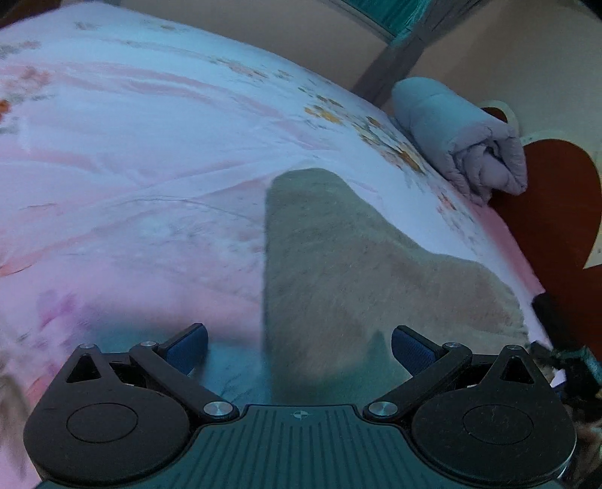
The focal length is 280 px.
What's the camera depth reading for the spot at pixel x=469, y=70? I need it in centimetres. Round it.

126

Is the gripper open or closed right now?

The gripper is open, with its two fingers apart.

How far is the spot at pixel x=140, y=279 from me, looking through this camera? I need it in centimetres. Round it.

13

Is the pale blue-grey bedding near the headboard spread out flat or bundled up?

Bundled up.

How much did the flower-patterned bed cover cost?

Can't tell from the photo.

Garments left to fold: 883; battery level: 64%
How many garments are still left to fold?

There are 883 garments left to fold.

